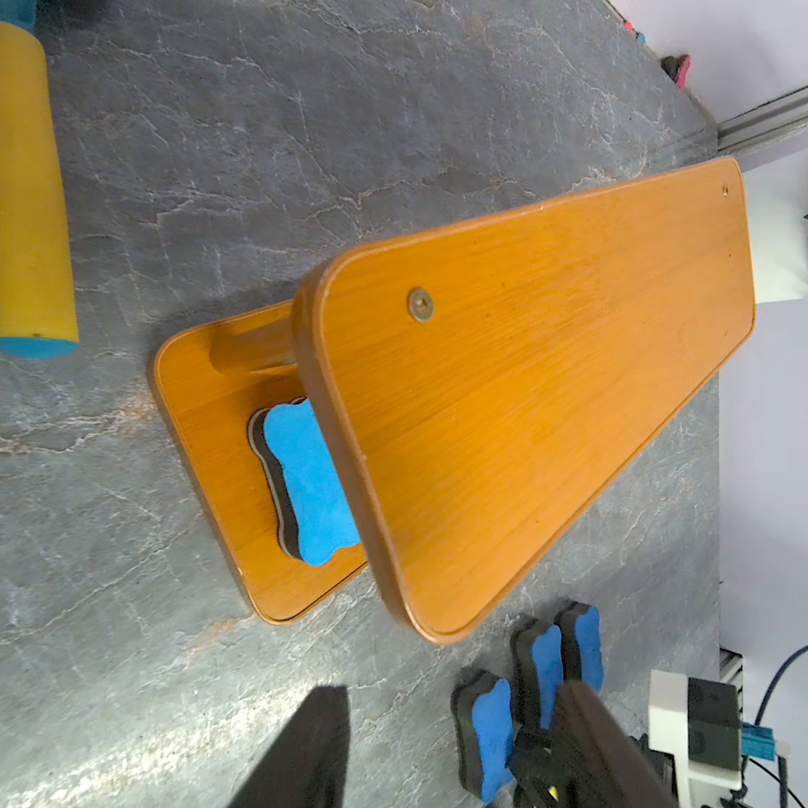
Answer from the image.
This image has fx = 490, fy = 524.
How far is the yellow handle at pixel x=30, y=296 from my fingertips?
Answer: around 17.6cm
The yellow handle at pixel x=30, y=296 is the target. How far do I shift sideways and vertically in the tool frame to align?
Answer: 13.5cm to the left, 5.3cm up
